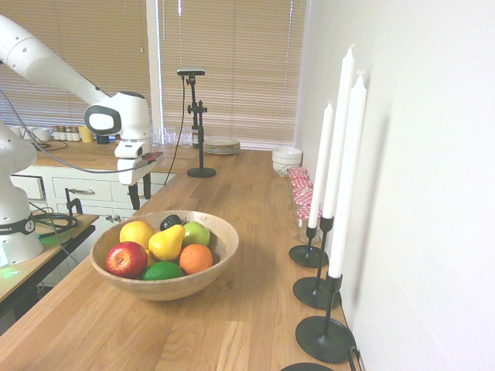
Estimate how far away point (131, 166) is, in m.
0.850
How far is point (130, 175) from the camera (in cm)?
85.4
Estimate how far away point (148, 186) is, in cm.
101.4
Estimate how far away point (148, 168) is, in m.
0.979
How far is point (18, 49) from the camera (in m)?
0.785
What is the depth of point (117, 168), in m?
0.852
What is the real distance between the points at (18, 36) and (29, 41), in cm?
2.2
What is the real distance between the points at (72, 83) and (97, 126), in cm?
18.6
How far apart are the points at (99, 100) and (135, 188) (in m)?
0.310
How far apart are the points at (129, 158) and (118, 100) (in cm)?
16.4
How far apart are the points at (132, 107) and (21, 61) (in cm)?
29.5
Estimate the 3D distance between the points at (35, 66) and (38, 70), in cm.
1.3
